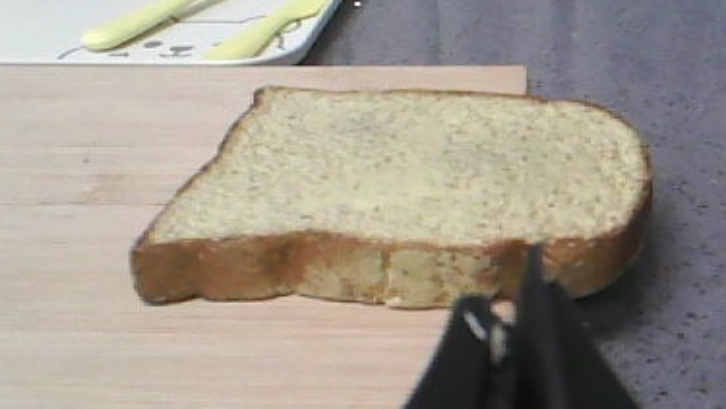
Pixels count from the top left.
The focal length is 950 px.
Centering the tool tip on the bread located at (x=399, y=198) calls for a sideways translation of 1.3 in to the left.
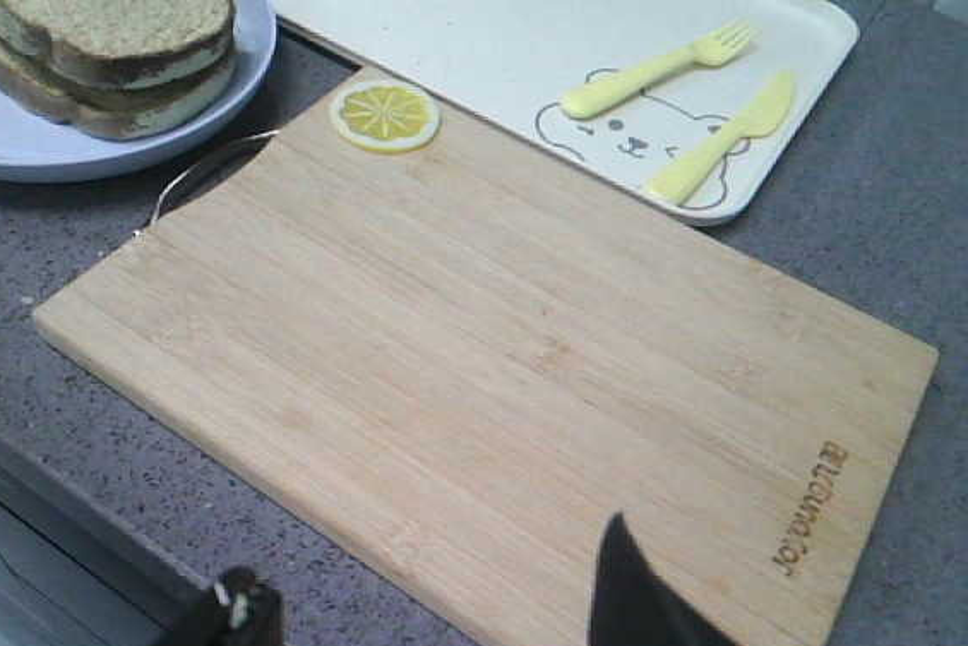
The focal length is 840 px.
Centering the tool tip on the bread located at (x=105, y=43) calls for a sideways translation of 6.0 in to the left.
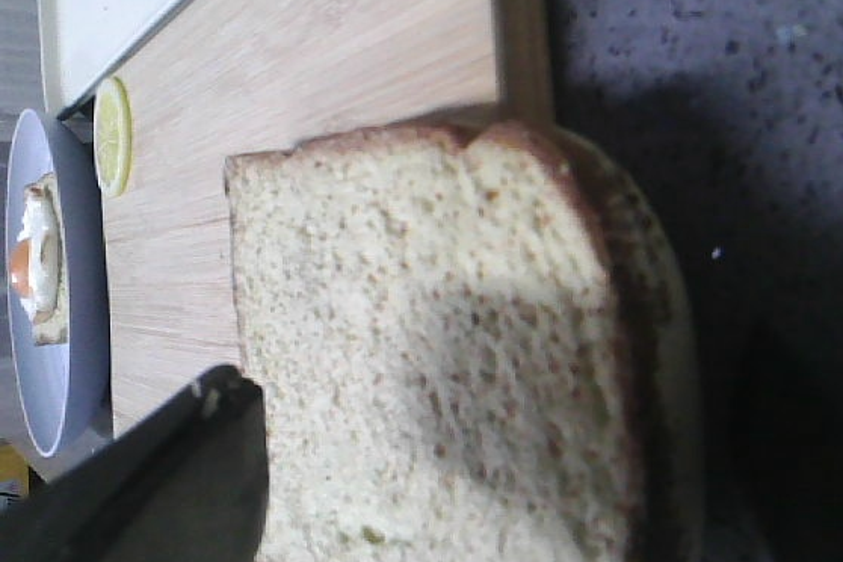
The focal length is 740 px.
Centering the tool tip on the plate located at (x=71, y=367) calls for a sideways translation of 9.2 in to the left.
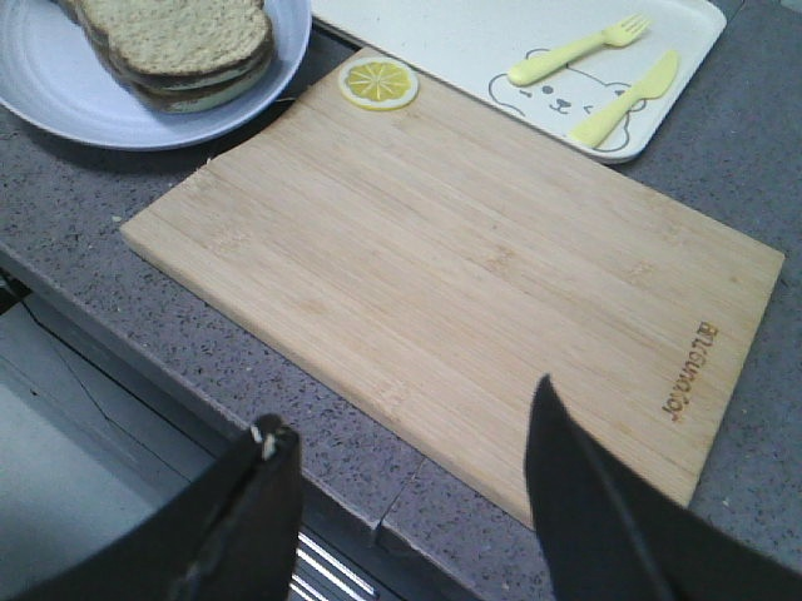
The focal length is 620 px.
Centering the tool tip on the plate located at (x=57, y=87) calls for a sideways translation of 9.7 in to the left.
